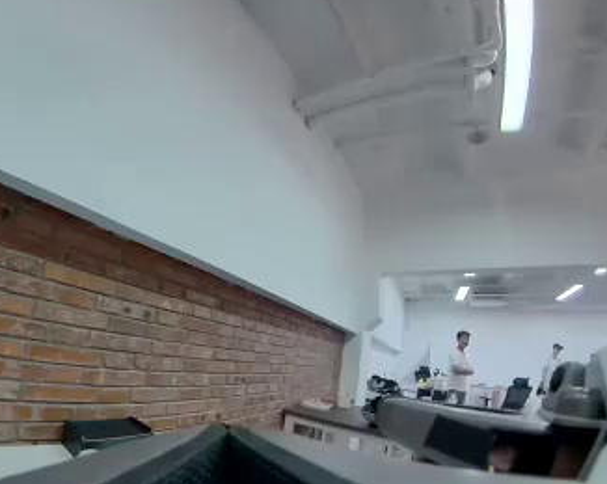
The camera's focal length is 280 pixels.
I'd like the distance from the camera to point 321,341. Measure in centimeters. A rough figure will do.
241 centimeters
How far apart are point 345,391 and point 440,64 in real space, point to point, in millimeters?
2873 millimeters
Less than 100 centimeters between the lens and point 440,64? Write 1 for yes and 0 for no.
0
